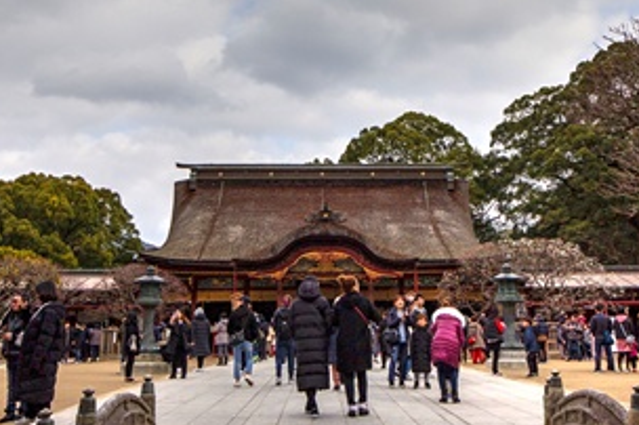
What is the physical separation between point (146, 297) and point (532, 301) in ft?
48.1

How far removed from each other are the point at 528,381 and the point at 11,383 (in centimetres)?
909

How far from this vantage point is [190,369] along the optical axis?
1898 cm

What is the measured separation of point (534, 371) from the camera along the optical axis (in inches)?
642

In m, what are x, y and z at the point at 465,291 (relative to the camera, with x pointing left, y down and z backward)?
(-5.26, 2.80, -27.69)

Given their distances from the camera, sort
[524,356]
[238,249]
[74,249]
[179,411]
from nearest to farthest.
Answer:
[179,411] → [524,356] → [238,249] → [74,249]

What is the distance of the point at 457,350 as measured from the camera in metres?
9.82

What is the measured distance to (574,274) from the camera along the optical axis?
25.4 meters

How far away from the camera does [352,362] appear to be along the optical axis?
838 centimetres

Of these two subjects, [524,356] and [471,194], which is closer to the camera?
[524,356]

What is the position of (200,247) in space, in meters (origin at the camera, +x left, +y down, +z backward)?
(4.87, 1.39, -32.23)

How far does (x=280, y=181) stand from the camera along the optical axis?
37.0 metres

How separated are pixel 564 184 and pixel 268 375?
25.8 metres

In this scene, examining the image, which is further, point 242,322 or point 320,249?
point 320,249

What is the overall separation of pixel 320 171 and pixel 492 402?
89.5 feet

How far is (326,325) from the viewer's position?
9.01m

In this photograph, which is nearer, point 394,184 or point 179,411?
point 179,411

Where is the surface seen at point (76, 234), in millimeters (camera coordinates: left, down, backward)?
(13018, 1121, -42278)

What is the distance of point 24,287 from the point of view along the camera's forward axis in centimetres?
2761

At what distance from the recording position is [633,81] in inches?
365

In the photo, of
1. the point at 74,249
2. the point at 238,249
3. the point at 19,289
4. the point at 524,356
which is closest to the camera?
the point at 524,356

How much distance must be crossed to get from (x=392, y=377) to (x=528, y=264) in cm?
1284

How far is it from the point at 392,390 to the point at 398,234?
21516 mm
